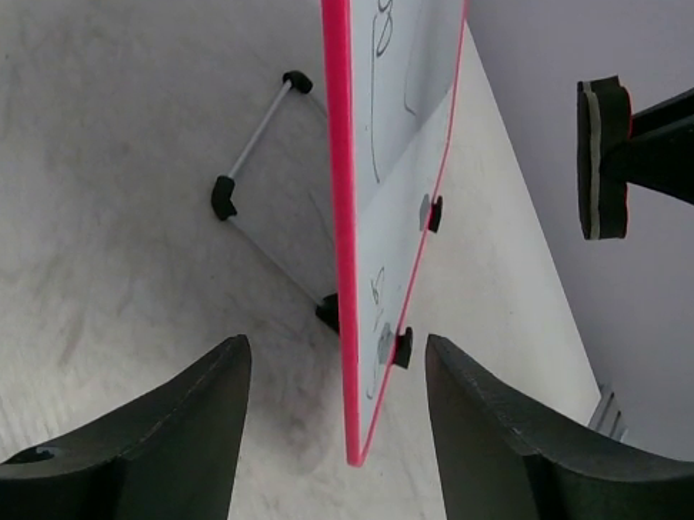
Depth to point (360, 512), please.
It's about 32.7 centimeters away.
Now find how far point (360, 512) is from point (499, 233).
Around 42.2 centimeters.
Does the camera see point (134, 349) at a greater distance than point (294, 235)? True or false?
false
